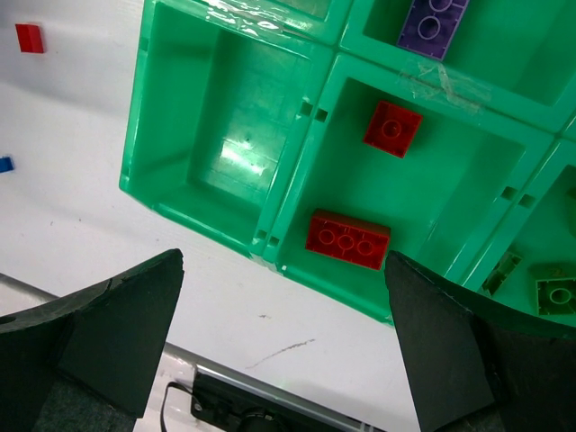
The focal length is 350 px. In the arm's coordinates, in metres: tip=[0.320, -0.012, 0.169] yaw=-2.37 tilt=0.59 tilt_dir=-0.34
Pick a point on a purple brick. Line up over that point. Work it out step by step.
Purple brick: at (434, 22)
Going straight down, the gripper lands at: (344, 174)
Error right in the picture ≈ 0.054 m
Error up in the picture ≈ 0.105 m
Picture right, in the arm's axes = (cos(yaw), sin(yaw)) = (cos(-2.37), sin(-2.37)) = (-0.717, -0.697)
Picture up, in the arm's axes = (-sin(yaw), cos(yaw)) = (0.697, -0.717)
Move = error right × picture right + error up × picture up = 0.054 × (-0.717, -0.697) + 0.105 × (0.697, -0.717) = (0.034, -0.113) m
New position = tip + move = (0.320, -0.012) + (0.034, -0.113) = (0.354, -0.125) m
Length of the move = √(0.034² + (-0.113)²) = 0.118 m
Lined up to begin with (within 0.02 m)? 0.118 ≥ 0.02, so no
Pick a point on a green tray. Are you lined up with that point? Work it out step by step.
Green tray: at (294, 172)
Going straight down, the gripper lands at: (344, 174)
Error right in the picture ≈ -0.019 m
Error up in the picture ≈ 0.017 m
Picture right, in the arm's axes = (cos(yaw), sin(yaw)) = (cos(-2.37), sin(-2.37)) = (-0.717, -0.697)
Picture up, in the arm's axes = (-sin(yaw), cos(yaw)) = (0.697, -0.717)
Move = error right × picture right + error up × picture up = -0.019 × (-0.717, -0.697) + 0.017 × (0.697, -0.717) = (0.025, 0.001) m
New position = tip + move = (0.320, -0.012) + (0.025, 0.001) = (0.345, -0.011) m
Length of the move = √(0.025² + 0.001²) = 0.025 m
Lined up (within 0.02 m)? 0.025 ≥ 0.02, so no
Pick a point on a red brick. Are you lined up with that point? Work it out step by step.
Red brick: at (29, 37)
Going straight down, the gripper lands at: (344, 174)
Error right in the picture ≈ -0.295 m
Error up in the picture ≈ 0.110 m
Picture right, in the arm's axes = (cos(yaw), sin(yaw)) = (cos(-2.37), sin(-2.37)) = (-0.717, -0.697)
Picture up, in the arm's axes = (-sin(yaw), cos(yaw)) = (0.697, -0.717)
Move = error right × picture right + error up × picture up = -0.295 × (-0.717, -0.697) + 0.110 × (0.697, -0.717) = (0.288, 0.127) m
New position = tip + move = (0.320, -0.012) + (0.288, 0.127) = (0.608, 0.115) m
Length of the move = √(0.288² + 0.127²) = 0.315 m
Lined up (within 0.02 m)? 0.315 ≥ 0.02, so no
